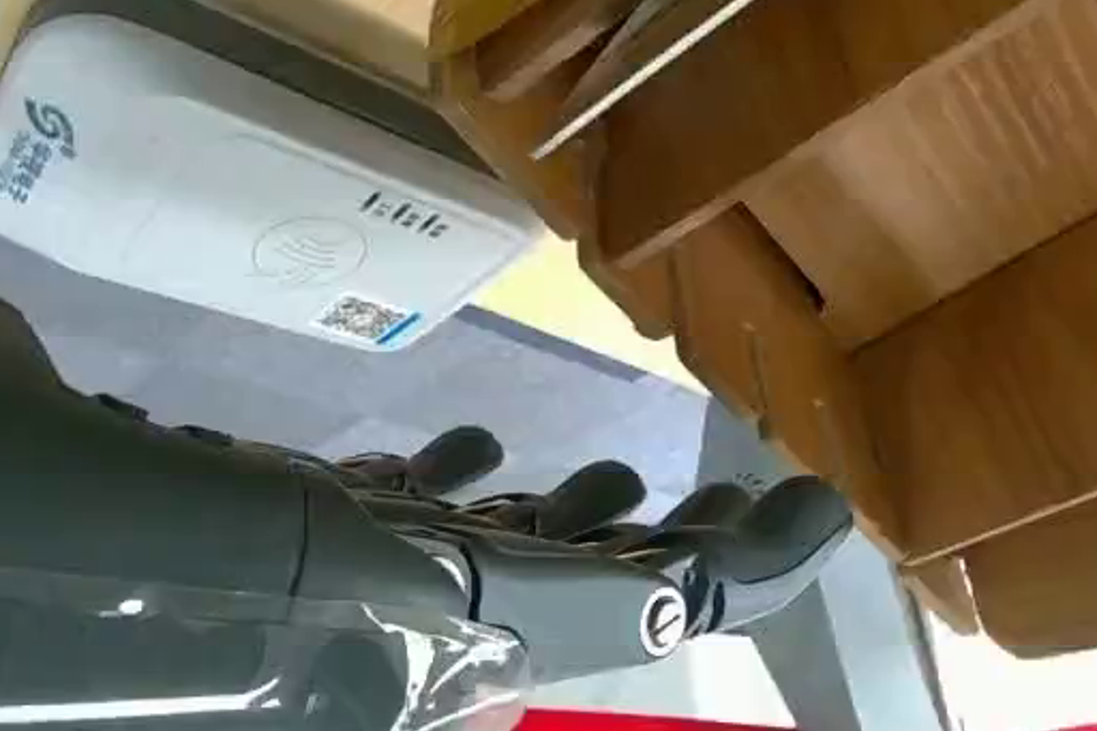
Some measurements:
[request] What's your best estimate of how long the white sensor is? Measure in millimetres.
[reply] Approximately 120 mm.
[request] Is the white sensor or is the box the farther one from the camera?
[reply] It's the white sensor.
